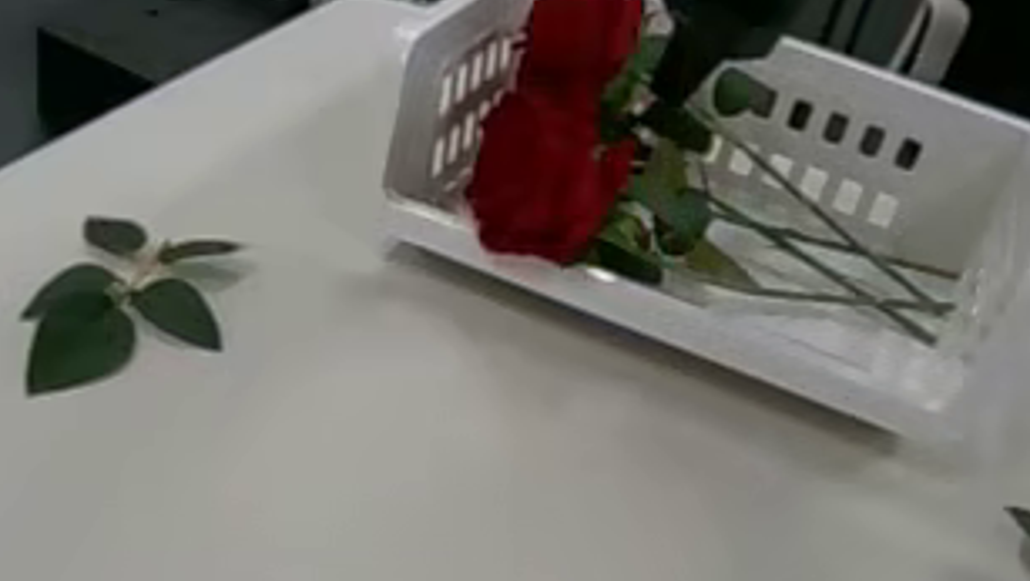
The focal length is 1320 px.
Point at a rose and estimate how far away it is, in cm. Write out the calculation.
Position in the image: (545, 172)
Edge pixels: (531, 253), (569, 100)
Span in pixels = √((569 - 531)² + (253 - 100)²) = 158 px
Real span ≈ 9.0 cm
Distance = focal length · real span / span in pixels = 1320 · 9.0 / 158 = 75.2 cm
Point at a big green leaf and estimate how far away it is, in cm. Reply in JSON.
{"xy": [176, 307], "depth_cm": 66.8}
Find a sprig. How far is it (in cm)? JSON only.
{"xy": [85, 324], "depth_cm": 63.8}
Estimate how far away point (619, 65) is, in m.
0.722
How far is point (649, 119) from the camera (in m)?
0.769
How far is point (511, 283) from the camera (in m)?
0.761
